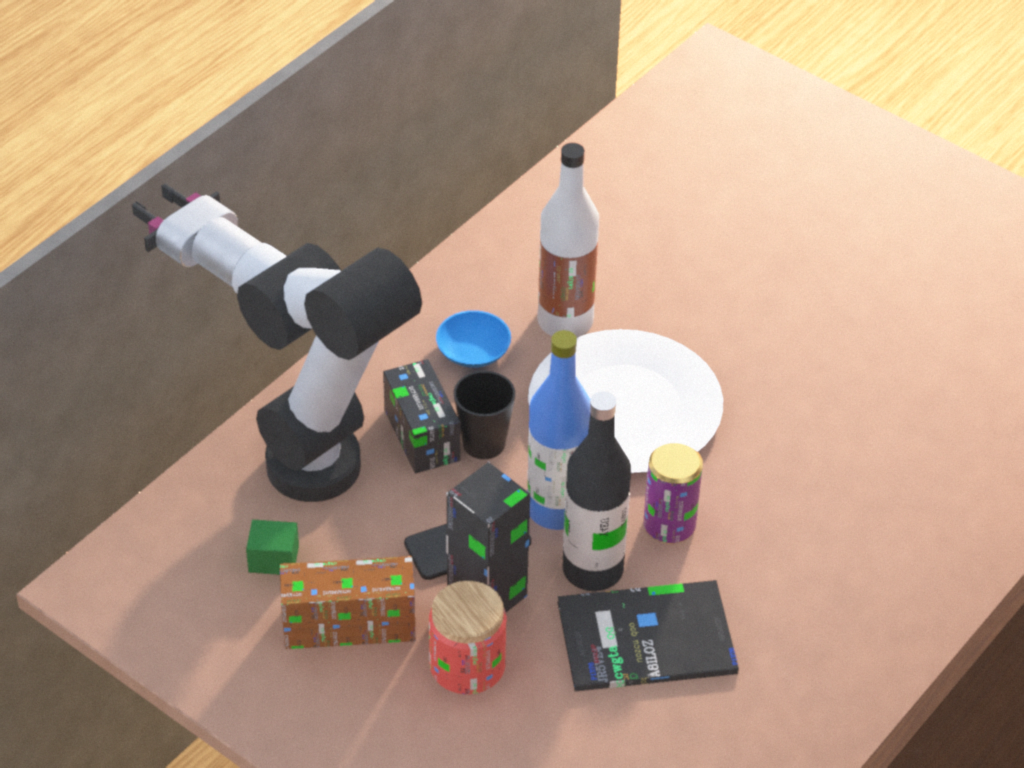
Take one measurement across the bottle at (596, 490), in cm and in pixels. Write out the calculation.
Real size ≈ 7.4 cm
Opposite edges: (566, 488), (629, 493)
Size in the image = √((629 − 566)² + (493 − 488)²) = 63 px
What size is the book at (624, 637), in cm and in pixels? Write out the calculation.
Real size ≈ 19.7 cm
Opposite edges: (565, 644), (727, 626)
Size in the image = √((727 − 565)² + (644 − 626)²) = 163 px
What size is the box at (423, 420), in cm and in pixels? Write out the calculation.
Real size ≈ 13.9 cm
Opposite edges: (398, 367), (445, 464)
Size in the image = √((445 − 398)² + (464 − 367)²) = 108 px
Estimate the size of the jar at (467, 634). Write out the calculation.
Real size ≈ 13.3 cm
Opposite edges: (467, 581), (467, 693)
Size in the image = 693 − 581 = 112 px
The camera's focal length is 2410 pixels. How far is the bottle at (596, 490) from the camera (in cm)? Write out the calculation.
Depth = focal length × real size / size in the image = 2410 × 7.4 / 63 = 283.1 cm
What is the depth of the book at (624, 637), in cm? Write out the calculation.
Depth = focal length × real size / size in the image = 2410 × 19.7 / 163 = 291.3 cm
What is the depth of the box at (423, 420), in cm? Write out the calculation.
Depth = focal length × real size / size in the image = 2410 × 13.9 / 108 = 310.2 cm
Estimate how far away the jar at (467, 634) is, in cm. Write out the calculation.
Depth = focal length × real size / size in the image = 2410 × 13.3 / 112 = 286.2 cm
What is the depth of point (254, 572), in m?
2.942
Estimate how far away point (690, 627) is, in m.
2.882
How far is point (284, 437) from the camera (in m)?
2.958
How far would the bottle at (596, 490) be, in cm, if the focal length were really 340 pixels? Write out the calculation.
Depth = focal length × real size / size in the image = 340 × 7.4 / 63 = 39.9 cm
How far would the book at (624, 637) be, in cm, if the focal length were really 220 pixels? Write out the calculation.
Depth = focal length × real size / size in the image = 220 × 19.7 / 163 = 26.6 cm
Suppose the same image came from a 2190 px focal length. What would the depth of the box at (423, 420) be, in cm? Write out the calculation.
Depth = focal length × real size / size in the image = 2190 × 13.9 / 108 = 281.9 cm
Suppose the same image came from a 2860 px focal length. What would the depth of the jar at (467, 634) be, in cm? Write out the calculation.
Depth = focal length × real size / size in the image = 2860 × 13.3 / 112 = 339.6 cm
